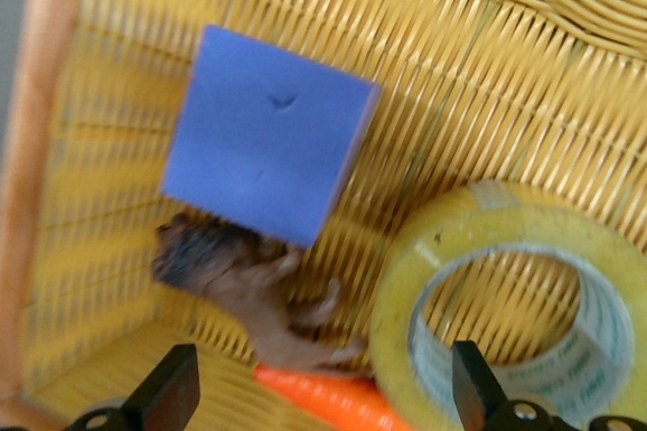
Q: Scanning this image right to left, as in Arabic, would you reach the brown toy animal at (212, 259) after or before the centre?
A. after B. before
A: A.
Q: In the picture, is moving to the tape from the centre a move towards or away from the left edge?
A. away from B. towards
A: A.
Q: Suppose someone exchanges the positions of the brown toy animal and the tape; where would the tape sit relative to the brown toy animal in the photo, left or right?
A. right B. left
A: B.
